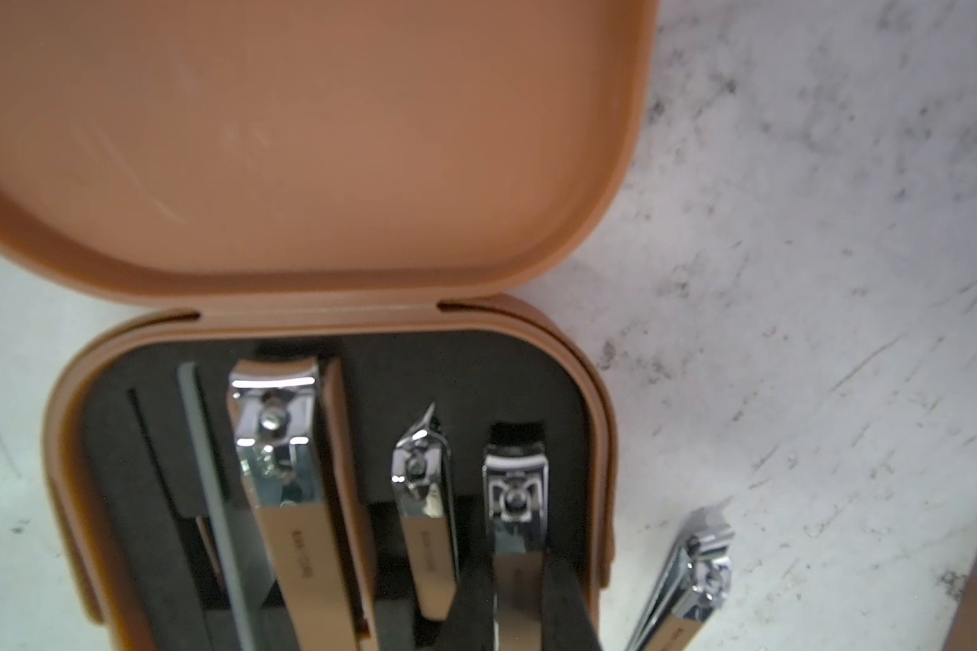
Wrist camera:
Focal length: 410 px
To place the large clipper at (301, 525) at the small silver-and-bronze clipper at (515, 512), which direction across the image would it travel, left or right?

right

Across the image, toward the slant-nosed clipper at (421, 512), which way does the grey file need to go? Left or right?

right

Say right or left: which way should the small loose clipper at (676, 608) move to be centred horizontally in this photo?

left

Suppose the fingers open to 24 mm. Is the slant-nosed clipper at (421, 512) narrow enough to slip between them?

yes

